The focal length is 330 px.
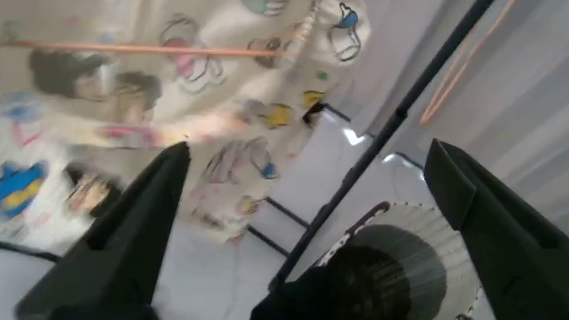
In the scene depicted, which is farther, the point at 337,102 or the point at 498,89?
the point at 337,102

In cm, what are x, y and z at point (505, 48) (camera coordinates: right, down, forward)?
(71.2, -35.9, 103.0)

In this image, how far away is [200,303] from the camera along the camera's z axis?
1035 millimetres

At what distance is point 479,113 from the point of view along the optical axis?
47.88 inches

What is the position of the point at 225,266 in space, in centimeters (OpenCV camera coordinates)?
(-20.3, 36.7, 111.4)

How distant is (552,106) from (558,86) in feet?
0.244

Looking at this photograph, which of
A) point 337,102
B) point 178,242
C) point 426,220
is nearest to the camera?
point 426,220

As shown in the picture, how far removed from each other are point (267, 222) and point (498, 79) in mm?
963

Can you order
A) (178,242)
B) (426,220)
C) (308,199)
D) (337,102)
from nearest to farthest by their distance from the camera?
(426,220), (178,242), (308,199), (337,102)

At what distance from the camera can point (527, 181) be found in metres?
1.253

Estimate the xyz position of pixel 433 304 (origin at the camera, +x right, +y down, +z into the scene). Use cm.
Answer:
(42.3, 41.1, 91.4)

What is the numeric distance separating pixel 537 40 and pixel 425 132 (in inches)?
20.44

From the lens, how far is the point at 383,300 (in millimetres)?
1139

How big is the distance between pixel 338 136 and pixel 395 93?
0.340 m

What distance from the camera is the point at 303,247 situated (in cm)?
117.2

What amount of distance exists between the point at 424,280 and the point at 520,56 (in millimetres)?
779

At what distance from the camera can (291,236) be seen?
1.229 m

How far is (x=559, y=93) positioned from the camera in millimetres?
1033

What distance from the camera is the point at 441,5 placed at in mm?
1066

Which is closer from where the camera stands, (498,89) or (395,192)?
(498,89)

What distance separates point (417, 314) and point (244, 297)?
1.772 ft

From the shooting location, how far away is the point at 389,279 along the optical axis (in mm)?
1132
